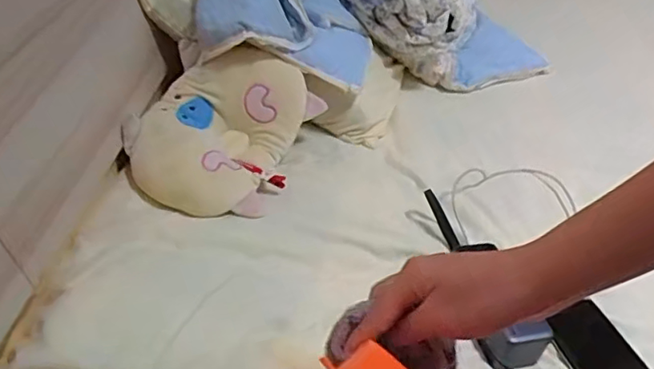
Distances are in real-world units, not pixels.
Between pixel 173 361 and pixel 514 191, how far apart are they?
0.486 metres

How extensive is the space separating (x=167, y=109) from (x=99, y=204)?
5.92 inches

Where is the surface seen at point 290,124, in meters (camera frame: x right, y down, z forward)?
(-0.047, -0.077, 0.739)

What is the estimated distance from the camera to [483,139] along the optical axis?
2.914ft

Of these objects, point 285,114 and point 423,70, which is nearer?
point 285,114

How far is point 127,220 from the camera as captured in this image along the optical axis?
63.3 centimetres

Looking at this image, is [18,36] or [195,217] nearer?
[18,36]

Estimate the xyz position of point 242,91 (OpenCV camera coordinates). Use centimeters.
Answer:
(-10.8, -11.8, 72.6)

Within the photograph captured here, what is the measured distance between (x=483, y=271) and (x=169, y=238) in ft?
1.295

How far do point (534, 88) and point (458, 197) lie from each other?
0.348 m

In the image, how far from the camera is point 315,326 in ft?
1.835

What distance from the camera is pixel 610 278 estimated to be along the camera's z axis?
1.023 ft

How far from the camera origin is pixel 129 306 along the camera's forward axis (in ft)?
1.756

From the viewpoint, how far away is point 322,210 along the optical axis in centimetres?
68.7

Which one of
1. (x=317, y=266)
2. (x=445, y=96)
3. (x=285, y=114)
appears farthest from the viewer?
(x=445, y=96)

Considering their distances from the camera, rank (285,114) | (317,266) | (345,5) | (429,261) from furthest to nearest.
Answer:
(345,5)
(285,114)
(317,266)
(429,261)

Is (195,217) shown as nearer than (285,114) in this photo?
Yes

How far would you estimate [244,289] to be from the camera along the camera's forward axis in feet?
1.894

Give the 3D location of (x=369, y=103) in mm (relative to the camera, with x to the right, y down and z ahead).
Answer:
(62, -117, 821)

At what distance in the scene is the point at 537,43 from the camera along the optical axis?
103.5 centimetres

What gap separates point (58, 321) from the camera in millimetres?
509

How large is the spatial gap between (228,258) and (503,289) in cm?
34.8

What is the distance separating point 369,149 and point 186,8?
1.024ft
